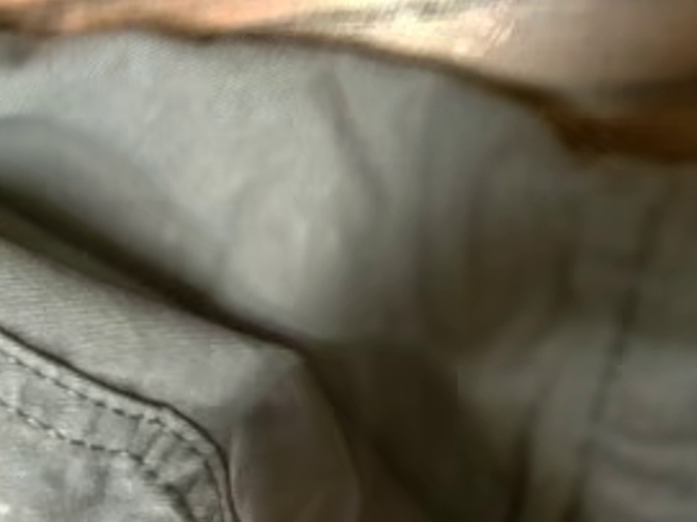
Give the depth of the spot at pixel (325, 240) relative to the camera. 11.4 cm.
How much is the distance from the spot at pixel (45, 309) to the spot at pixel (371, 225)? 5.2 cm.
is the spot at pixel (356, 132) further away than 15 cm from cam
Yes or no? No.
From where this photo was taken, how far away is the spot at pixel (253, 299)? 12.0 cm.
If I'm looking through this camera, how far away is the spot at pixel (464, 150)? 10.7 cm.
Estimate the distance from the camera to the spot at pixel (45, 309). 12.5 cm.
Tell me the distance from the viewpoint to the spot at pixel (371, 225). 11.3 cm.
